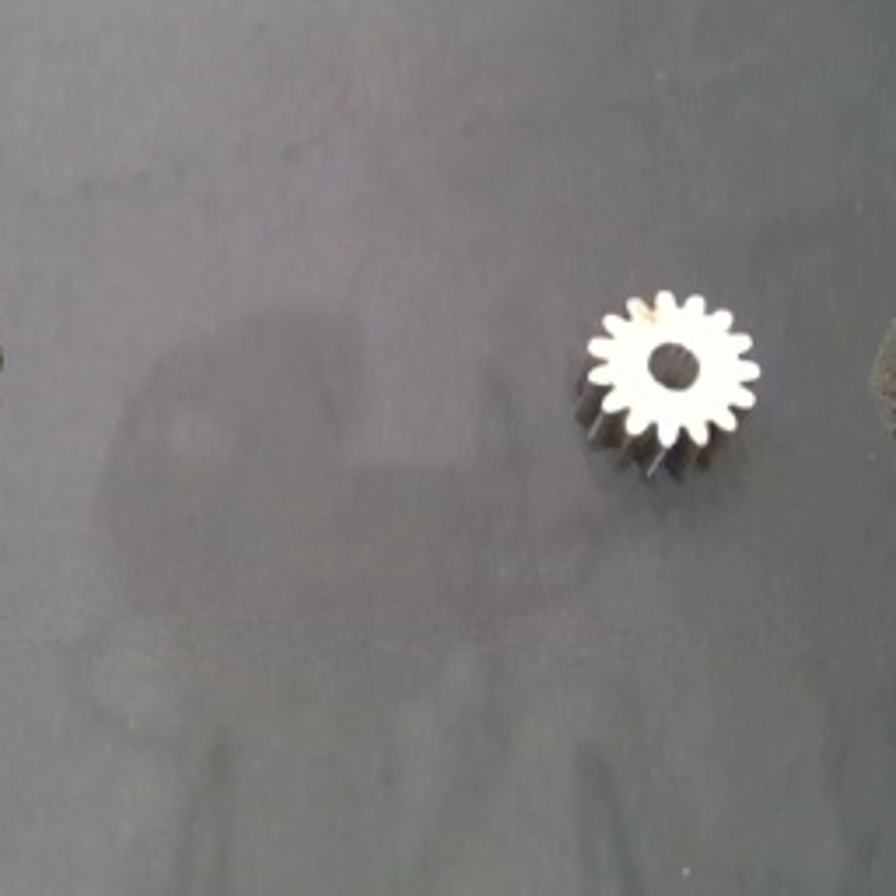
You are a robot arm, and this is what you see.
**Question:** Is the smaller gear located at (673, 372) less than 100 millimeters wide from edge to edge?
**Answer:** yes

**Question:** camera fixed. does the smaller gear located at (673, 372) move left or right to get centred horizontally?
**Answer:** left

